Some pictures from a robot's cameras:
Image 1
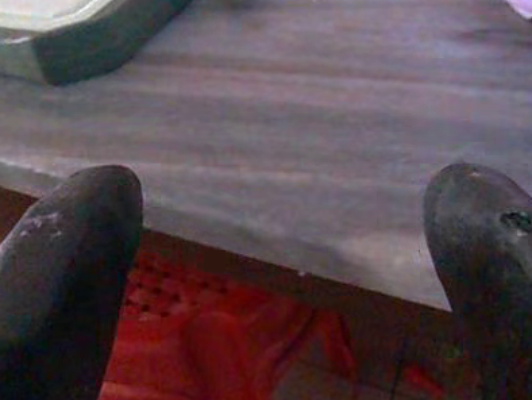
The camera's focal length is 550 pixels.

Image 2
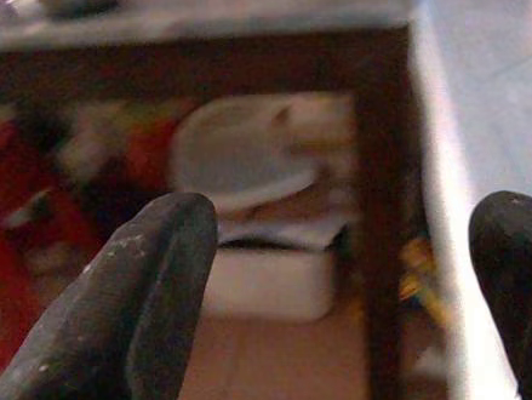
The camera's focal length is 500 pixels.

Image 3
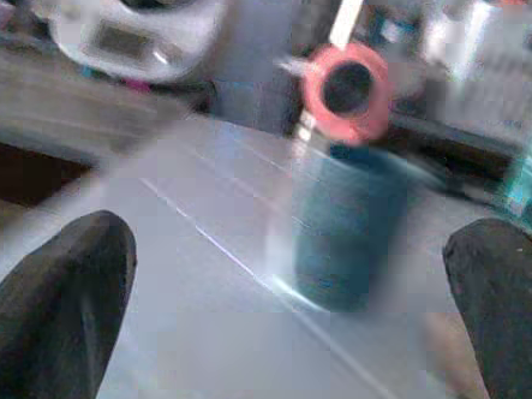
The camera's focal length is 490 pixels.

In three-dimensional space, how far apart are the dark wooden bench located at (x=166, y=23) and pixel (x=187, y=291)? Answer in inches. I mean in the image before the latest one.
18.6 inches

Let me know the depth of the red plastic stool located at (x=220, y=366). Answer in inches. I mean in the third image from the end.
18.3 inches

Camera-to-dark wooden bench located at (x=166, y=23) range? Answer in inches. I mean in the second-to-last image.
19.9 inches

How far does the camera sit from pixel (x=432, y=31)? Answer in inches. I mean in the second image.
14.1 inches

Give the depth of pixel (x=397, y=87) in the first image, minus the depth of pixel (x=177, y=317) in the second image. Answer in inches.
4.6 inches

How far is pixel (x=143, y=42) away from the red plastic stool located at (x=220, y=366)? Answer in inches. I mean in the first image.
12.1 inches

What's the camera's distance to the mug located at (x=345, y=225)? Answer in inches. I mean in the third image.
10.9 inches

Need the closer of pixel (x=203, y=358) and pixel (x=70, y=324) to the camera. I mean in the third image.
pixel (x=70, y=324)

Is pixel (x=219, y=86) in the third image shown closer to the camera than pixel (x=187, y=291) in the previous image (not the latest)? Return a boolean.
false

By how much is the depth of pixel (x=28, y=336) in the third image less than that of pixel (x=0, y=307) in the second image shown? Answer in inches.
35.9 inches

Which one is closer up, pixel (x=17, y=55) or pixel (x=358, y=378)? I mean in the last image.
pixel (x=358, y=378)

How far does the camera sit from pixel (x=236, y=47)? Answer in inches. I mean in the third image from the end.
9.0 inches

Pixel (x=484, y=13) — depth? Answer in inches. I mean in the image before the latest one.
15.0 inches

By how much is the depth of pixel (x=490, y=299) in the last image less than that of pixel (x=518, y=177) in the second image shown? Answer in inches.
3.7 inches

